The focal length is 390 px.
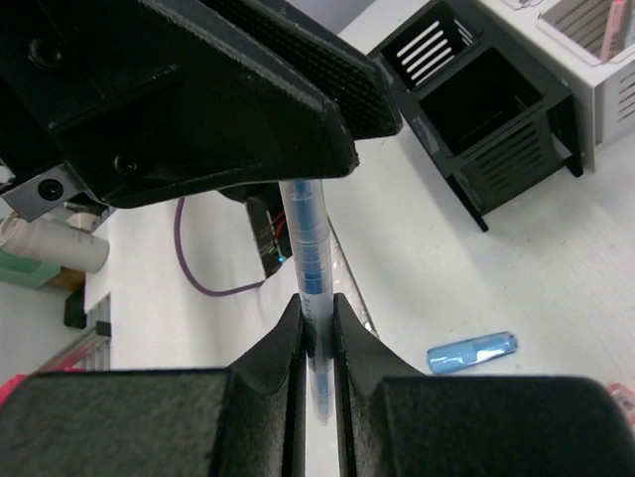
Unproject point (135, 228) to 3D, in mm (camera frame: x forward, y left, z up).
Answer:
(834, 408, 36)

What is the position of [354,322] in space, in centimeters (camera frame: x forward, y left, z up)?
(11.0, -0.8, -2.2)

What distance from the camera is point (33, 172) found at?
104mm

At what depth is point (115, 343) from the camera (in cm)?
73.1

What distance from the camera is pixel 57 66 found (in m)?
0.088

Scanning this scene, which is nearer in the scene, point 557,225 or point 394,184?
point 557,225

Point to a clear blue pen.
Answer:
(308,238)

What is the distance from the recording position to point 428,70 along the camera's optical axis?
0.434m

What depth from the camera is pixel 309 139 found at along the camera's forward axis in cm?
6.7

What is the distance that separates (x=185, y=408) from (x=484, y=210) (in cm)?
41.9

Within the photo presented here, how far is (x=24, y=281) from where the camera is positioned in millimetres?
2232

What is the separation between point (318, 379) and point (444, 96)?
1.030ft

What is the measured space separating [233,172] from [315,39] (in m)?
0.032

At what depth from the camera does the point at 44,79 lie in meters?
0.089

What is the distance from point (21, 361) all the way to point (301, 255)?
8.838 feet

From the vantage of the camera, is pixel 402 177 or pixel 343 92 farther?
pixel 402 177

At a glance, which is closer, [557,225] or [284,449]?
[284,449]

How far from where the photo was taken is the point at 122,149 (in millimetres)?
98
